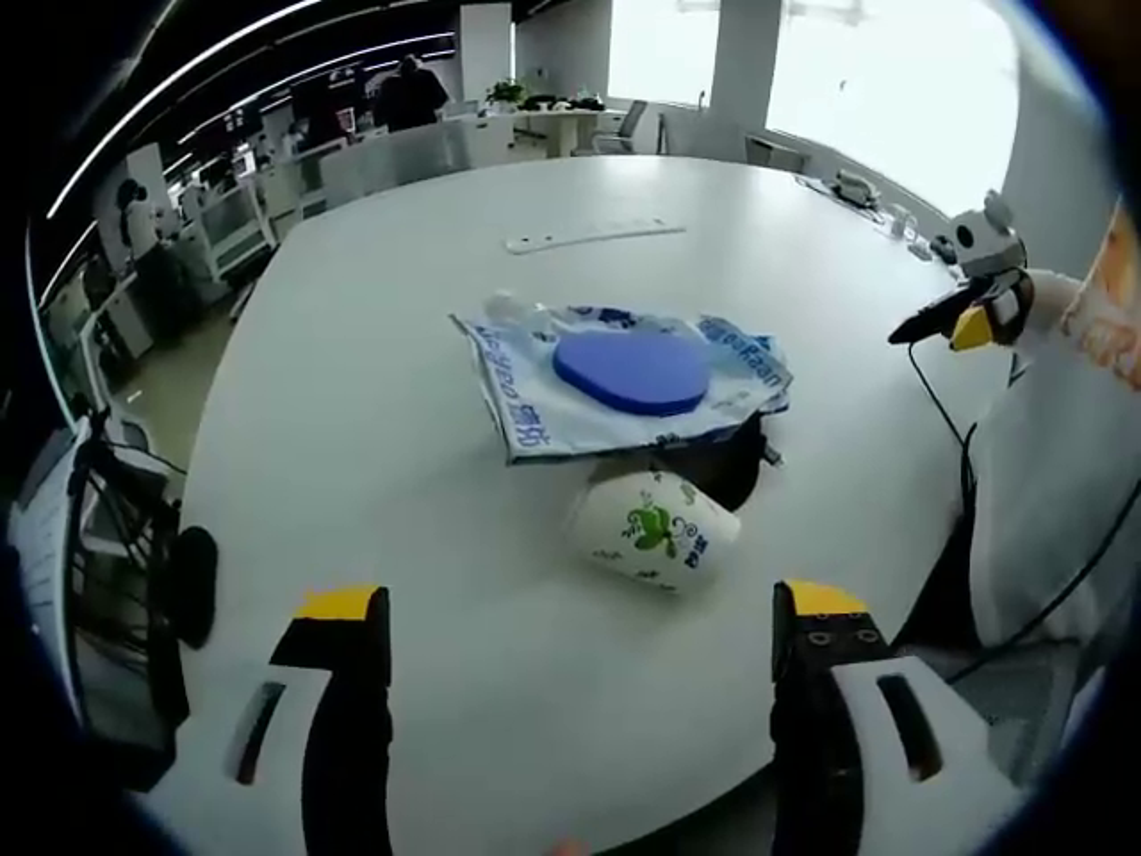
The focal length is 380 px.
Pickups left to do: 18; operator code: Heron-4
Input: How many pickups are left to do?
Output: There are 18 pickups left to do.
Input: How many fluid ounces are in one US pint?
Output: 16 US fluid ounces
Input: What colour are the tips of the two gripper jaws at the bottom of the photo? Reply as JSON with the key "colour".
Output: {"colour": "yellow"}
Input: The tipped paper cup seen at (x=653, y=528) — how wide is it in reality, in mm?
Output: 59 mm
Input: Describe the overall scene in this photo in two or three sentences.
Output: A two-jawed gripper reaches over a large white table in an office-like room with bright windows. On the table, a smooth flat blue object rests on a crumpled printed plastic packet, with a decorated paper cup lying on its side in front. Desks, a chair and a plant can be seen in the background.
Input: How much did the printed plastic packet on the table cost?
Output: Can't tell from the photo.
